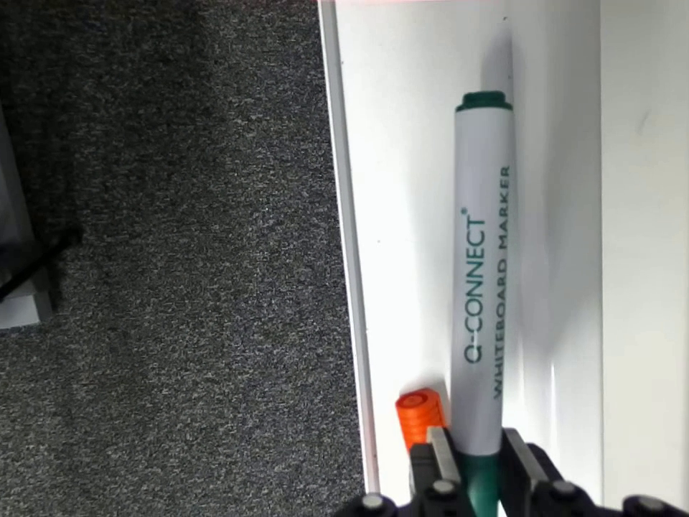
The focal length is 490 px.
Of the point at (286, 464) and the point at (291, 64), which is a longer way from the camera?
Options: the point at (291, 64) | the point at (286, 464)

the point at (286, 464)

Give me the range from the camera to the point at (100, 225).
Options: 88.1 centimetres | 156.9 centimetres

88.1 centimetres

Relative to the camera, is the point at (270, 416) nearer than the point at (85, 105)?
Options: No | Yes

No

